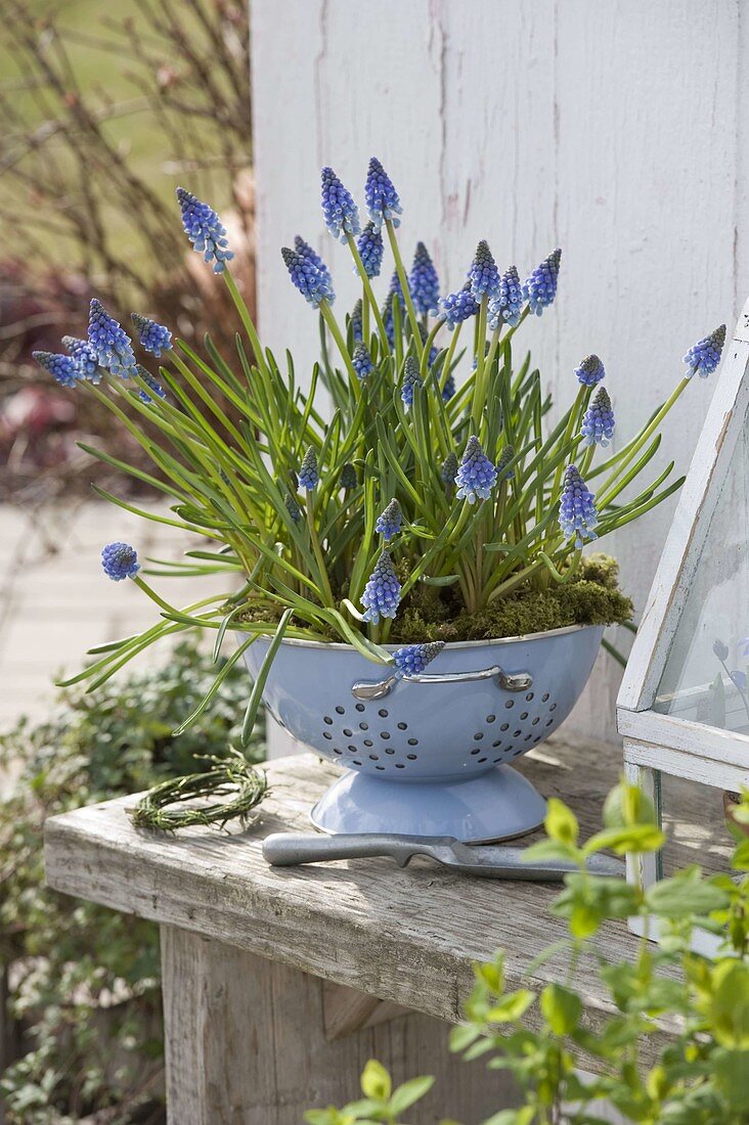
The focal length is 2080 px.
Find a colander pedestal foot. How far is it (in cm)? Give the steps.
Position in the image: (435, 806)
Opposite edges: (315, 806), (545, 806)
Size in pixels = 545 − 315 = 230 px
Physical size ≈ 15.3 cm
Depth = focal length × physical size ÷ size in pixels = 2080 × 15.3 ÷ 230 = 138.4 cm
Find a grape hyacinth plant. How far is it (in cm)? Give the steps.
Position in the image: (368, 450)
Opposite edges: (53, 377), (678, 484)
Size in pixels = √((678 − 53)² + (484 − 377)²) = 634 px
Physical size ≈ 41.2 cm
Depth = focal length × physical size ÷ size in pixels = 2080 × 41.2 ÷ 634 = 135.2 cm
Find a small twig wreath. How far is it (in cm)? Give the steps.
Position in the image: (204, 786)
Opposite edges: (131, 818), (266, 777)
Size in pixels = √((266 − 131)² + (818 − 777)²) = 141 px
Physical size ≈ 10.1 cm
Depth = focal length × physical size ÷ size in pixels = 2080 × 10.1 ÷ 141 = 149.0 cm
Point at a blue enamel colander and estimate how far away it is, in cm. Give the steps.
Position in the image: (431, 730)
Opposite edges: (295, 737), (566, 717)
Size in pixels = √((566 − 295)² + (737 − 717)²) = 272 px
Physical size ≈ 17.6 cm
Depth = focal length × physical size ÷ size in pixels = 2080 × 17.6 ÷ 272 = 134.6 cm
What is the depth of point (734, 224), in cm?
143.3
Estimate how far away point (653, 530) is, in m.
1.53
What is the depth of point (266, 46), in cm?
178.8
